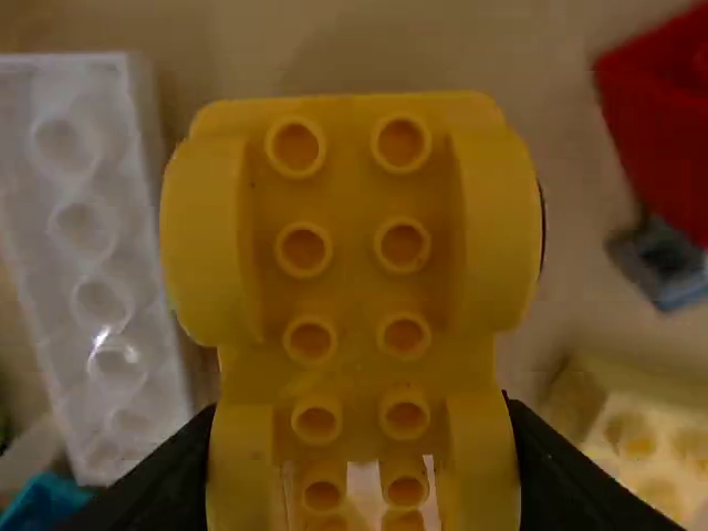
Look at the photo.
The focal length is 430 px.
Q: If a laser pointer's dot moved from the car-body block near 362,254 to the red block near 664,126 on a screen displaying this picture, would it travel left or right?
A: right
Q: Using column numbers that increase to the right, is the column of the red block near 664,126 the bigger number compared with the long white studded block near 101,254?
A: yes
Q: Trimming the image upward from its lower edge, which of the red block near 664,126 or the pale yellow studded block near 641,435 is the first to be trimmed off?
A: the pale yellow studded block
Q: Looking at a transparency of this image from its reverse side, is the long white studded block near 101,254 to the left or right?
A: right
